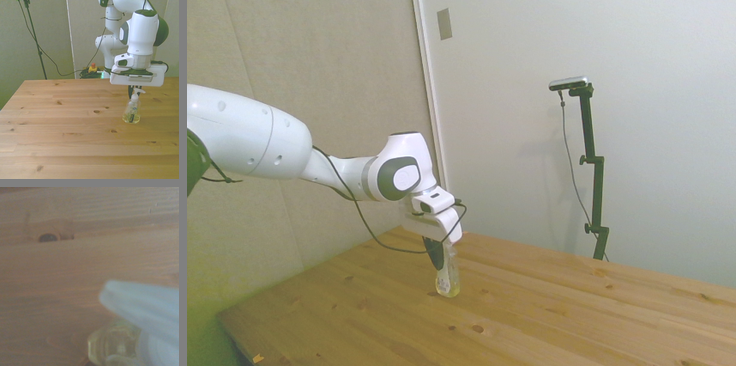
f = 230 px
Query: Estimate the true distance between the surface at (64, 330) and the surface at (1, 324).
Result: 6.3 centimeters
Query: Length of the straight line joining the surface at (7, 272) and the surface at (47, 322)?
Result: 6.6 centimeters
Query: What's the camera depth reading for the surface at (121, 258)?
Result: 23.6 centimeters
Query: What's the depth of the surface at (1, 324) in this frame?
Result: 22.9 centimeters
